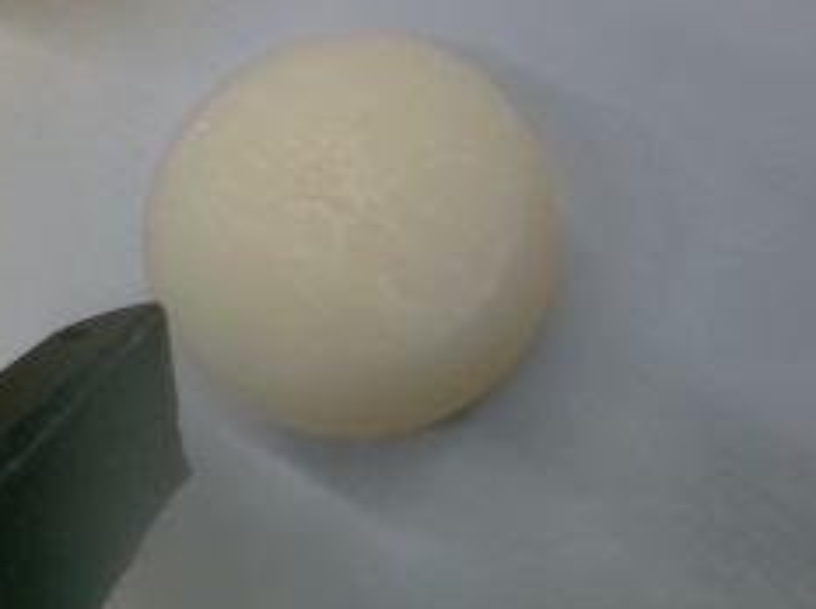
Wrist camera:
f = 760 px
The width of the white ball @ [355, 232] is 6.4 cm.
